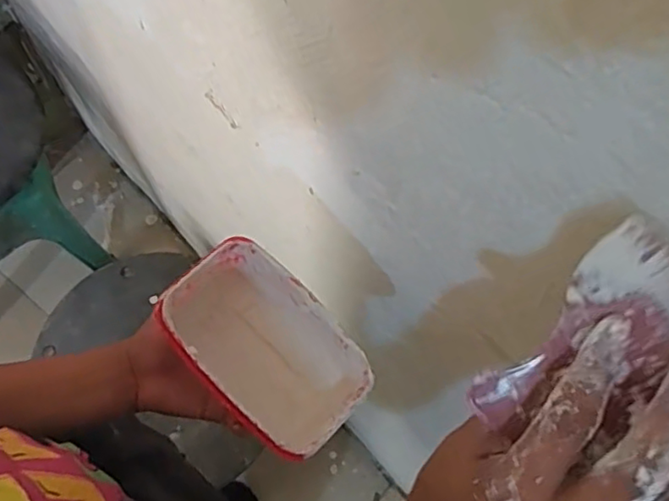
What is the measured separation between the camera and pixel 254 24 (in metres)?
0.46

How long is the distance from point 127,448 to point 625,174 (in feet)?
1.53

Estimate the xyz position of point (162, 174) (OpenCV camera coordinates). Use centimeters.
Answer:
(-35.3, -15.6, 126.1)

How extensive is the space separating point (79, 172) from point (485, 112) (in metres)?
1.56

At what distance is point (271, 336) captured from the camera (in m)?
0.52

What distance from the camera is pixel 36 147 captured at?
43.03 inches

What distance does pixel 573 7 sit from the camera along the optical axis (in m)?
0.24

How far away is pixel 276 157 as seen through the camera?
627 millimetres

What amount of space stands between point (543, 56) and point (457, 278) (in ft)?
0.78

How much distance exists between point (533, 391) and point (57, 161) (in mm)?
1637

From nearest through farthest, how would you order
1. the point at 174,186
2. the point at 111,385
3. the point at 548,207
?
the point at 548,207, the point at 111,385, the point at 174,186

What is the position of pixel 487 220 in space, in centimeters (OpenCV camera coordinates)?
(9.2, -1.8, 38.7)

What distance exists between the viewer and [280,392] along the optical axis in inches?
20.17

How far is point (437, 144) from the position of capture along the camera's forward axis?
379 mm

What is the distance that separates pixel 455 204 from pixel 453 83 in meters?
0.10

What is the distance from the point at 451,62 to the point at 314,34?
0.398 ft

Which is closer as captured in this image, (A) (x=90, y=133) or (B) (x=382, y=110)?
(B) (x=382, y=110)

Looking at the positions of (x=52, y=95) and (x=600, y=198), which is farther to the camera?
(x=52, y=95)

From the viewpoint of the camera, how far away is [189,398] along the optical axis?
20.38 inches

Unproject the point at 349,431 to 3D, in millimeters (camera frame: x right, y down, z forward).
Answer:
(35, 438, 1505)

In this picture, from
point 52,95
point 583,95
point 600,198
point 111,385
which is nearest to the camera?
point 583,95

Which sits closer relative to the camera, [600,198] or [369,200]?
[600,198]

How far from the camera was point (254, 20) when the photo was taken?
17.87 inches
